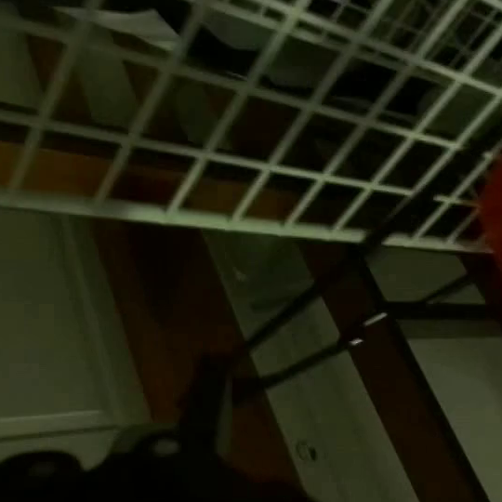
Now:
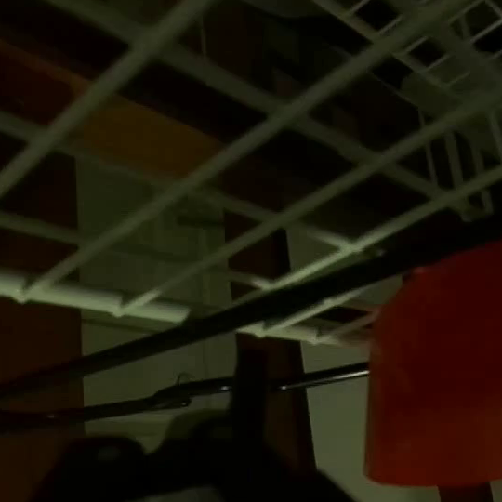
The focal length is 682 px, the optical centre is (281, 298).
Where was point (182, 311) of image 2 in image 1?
[360, 229]
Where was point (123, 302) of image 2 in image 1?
[328, 228]
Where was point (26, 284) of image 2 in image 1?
[280, 222]
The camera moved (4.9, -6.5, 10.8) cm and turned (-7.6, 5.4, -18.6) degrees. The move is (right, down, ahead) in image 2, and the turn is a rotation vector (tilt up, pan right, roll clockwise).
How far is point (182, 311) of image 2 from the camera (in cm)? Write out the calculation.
Same point in image 1: (360, 229)
Lens distortion: small
With the camera's turn undone = (360, 229) rotated by (7.6, -5.4, 18.6) degrees = (330, 157)
Shift in y = 157 - 311 = -154 px
Pixels from centre = 157 - 298 = -141 px
Depth = (focal length * move down - pixels from centre * move ahead) / shift = (682 * (-6.5) - (-141) * 10.8) / (-154) = (-4433 - (-1522.8)) / (-154) = -2910.2 / (-154) = 18.9 cm
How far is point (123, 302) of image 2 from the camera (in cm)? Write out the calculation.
Same point in image 1: (328, 228)
Lens distortion: small
With the camera's turn undone = (328, 228) rotated by (7.6, -5.4, 18.6) degrees = (300, 145)
Shift in x = 300 - 123 = 177 px
Pixels from centre = 300 - 281 = 19 px
Depth = (focal length * move right - pixels from centre * move ahead) / shift = (682 * 4.9 - 19 * 10.8) / 177 = (3341.8 - 205.2) / 177 = 3136.6 / 177 = 17.7 cm
